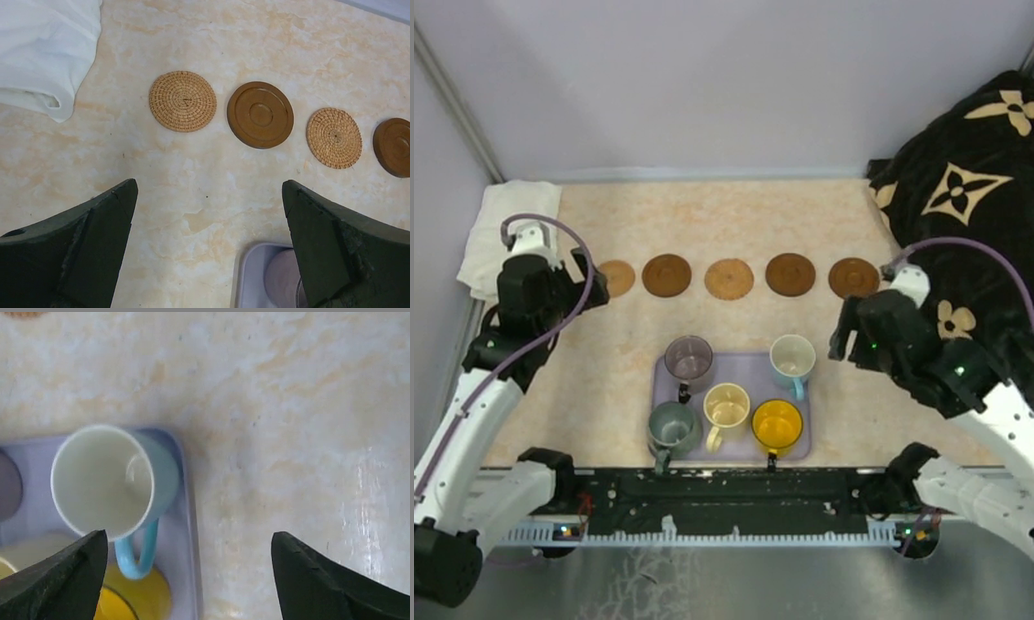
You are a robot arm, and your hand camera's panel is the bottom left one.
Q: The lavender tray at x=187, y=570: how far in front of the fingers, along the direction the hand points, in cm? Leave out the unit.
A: 8.6
